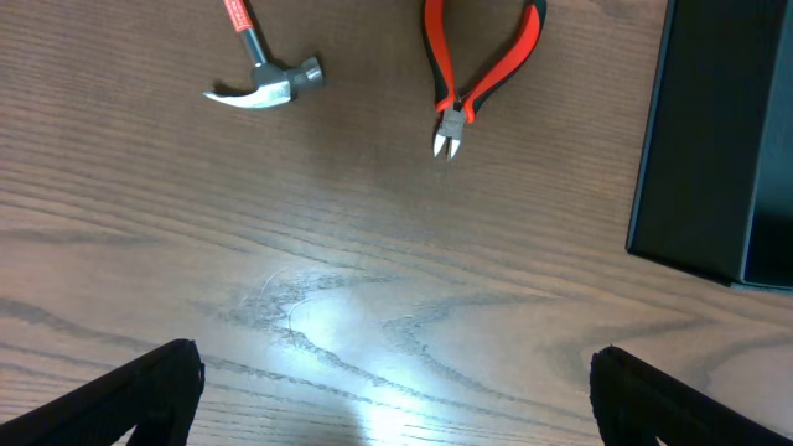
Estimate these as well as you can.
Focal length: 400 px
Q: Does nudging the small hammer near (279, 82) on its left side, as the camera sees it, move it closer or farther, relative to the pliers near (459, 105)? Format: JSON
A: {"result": "closer"}
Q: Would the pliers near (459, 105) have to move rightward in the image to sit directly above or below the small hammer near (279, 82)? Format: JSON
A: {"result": "no"}
